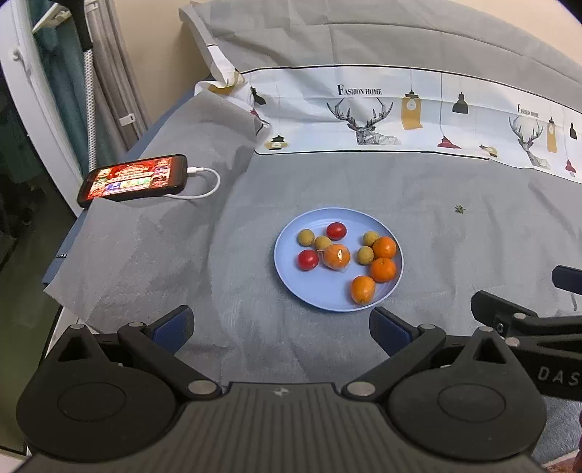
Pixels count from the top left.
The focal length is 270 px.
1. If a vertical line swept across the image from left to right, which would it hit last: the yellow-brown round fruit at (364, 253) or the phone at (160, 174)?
the yellow-brown round fruit
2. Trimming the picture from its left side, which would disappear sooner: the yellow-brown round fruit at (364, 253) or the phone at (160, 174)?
the phone
